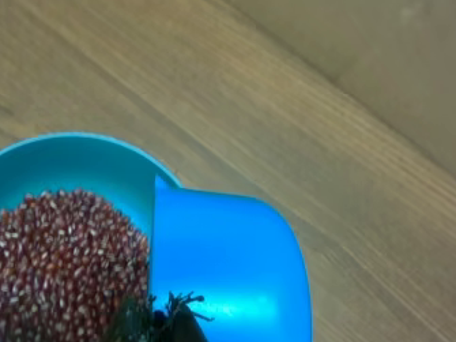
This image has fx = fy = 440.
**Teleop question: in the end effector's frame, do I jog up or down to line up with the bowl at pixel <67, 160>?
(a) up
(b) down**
(b)

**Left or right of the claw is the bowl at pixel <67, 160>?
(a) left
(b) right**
(a)

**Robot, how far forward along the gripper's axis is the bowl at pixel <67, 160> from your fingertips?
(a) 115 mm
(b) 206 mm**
(b)

